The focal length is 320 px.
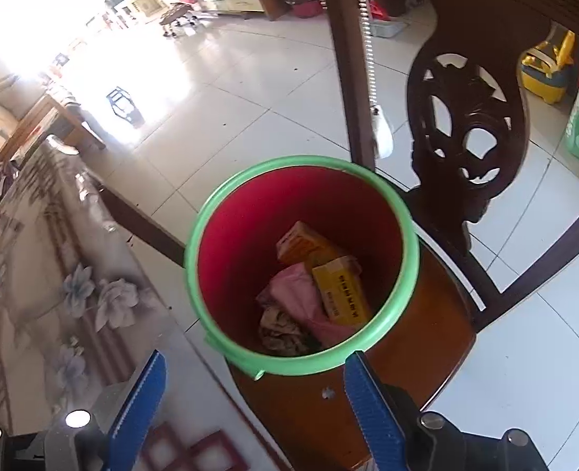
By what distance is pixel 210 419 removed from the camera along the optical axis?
0.654 feet

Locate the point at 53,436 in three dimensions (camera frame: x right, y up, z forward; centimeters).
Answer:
(-5.8, -4.8, 5.2)

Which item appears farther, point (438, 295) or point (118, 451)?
point (438, 295)

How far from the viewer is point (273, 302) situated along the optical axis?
46.3 cm

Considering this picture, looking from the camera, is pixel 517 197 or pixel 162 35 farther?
pixel 162 35

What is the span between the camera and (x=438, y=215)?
43.8 cm

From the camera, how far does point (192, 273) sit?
337 mm

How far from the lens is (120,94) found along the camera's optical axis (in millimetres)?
2048

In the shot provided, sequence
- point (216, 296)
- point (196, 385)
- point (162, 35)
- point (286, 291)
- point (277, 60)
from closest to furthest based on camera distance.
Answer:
point (196, 385) → point (216, 296) → point (286, 291) → point (277, 60) → point (162, 35)

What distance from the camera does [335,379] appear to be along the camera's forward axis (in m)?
0.477

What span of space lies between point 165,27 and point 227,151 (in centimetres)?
222.7

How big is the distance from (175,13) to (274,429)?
3408 millimetres

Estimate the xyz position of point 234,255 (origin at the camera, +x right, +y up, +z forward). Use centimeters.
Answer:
(-7.3, -2.7, 42.4)

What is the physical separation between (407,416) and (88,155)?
247.1 cm

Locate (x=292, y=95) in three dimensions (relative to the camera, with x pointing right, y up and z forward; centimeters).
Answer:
(3.1, 70.2, 150.4)

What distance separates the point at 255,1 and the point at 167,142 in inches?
53.87

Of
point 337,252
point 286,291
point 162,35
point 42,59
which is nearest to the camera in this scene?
point 286,291

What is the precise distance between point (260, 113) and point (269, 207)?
1.216 m

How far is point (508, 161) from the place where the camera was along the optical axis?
0.275 meters

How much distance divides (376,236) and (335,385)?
248 mm

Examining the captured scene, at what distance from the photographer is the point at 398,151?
46.17 inches

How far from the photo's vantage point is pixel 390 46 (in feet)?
4.954

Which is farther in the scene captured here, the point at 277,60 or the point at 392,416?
the point at 277,60
